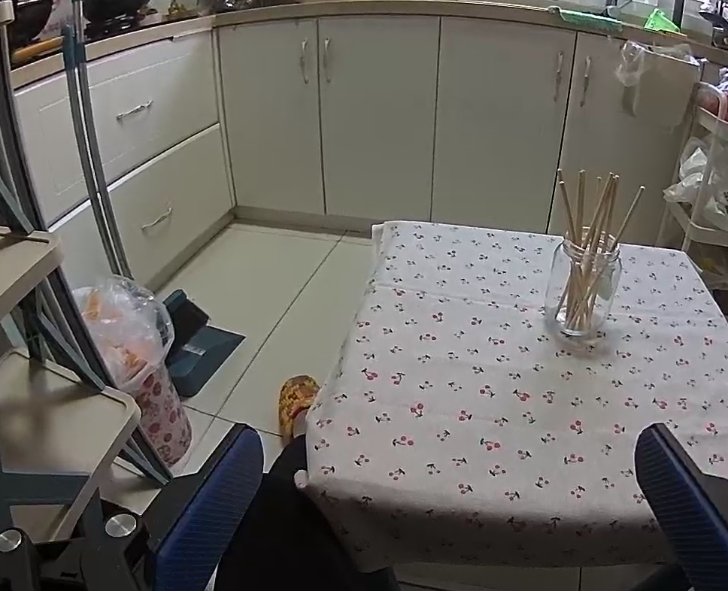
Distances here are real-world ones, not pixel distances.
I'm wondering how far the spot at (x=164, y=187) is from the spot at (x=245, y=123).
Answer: About 0.38 m apart.
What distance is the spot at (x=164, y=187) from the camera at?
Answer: Approximately 1.31 m.
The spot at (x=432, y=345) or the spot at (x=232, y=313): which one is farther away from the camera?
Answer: The spot at (x=232, y=313) is farther.
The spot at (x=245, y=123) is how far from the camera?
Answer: It's roughly 1.50 m from the lens.
